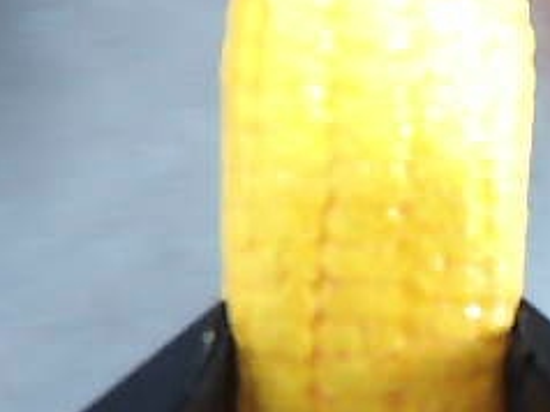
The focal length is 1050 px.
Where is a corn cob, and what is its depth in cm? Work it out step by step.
Pixel: (373, 126)
Edge pixels: (224, 173), (528, 188)
Size in the image = √((528 − 224)² + (188 − 173)²) = 304 px
Actual size ≈ 3.9 cm
Distance from the camera = focal length × actual size ÷ size in the image = 1050 × 3.9 ÷ 304 = 13.5 cm
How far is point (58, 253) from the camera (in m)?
0.350
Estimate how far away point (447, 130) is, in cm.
12.9
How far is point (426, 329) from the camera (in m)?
0.131
